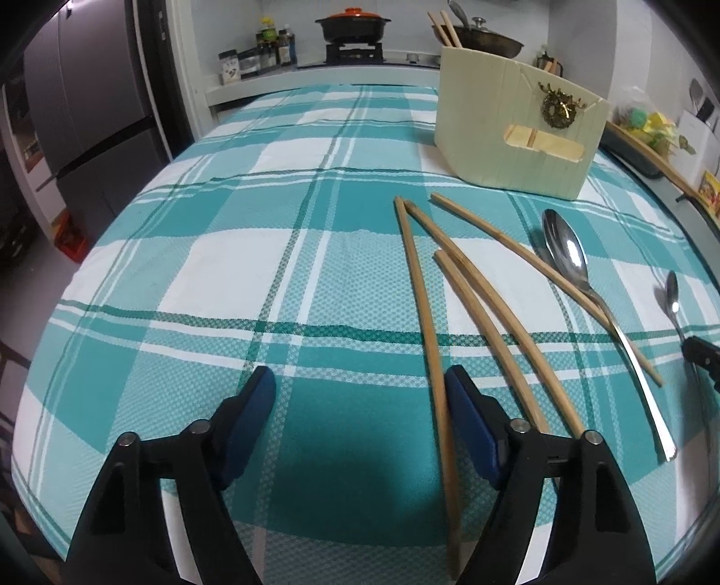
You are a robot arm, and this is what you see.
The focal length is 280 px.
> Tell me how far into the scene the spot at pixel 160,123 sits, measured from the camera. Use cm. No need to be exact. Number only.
52
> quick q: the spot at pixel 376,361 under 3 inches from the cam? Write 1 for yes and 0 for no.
0
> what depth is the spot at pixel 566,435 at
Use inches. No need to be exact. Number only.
4
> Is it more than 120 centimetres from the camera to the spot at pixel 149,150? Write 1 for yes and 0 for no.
0
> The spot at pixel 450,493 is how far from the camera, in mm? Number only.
84
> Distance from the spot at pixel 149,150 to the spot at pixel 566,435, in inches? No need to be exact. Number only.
41
